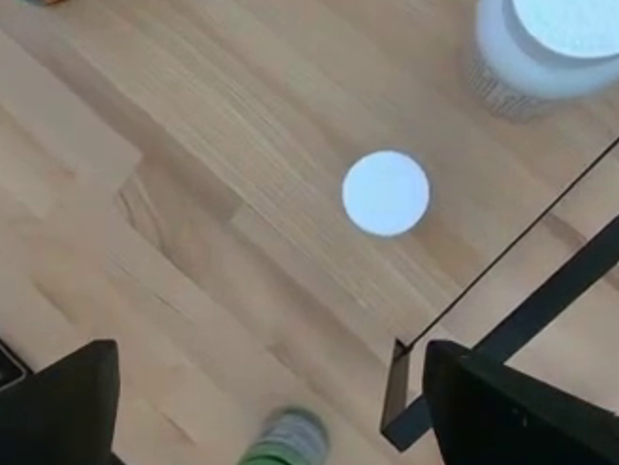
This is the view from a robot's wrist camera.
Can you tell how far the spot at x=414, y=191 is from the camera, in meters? 0.281 m
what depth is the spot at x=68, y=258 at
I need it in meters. 0.448 m
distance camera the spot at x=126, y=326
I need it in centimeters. 44.3 cm
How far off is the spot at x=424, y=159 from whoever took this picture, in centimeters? 35.6 cm
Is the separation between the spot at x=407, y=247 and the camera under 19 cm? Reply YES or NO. NO
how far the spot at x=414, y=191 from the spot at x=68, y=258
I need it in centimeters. 28.8 cm
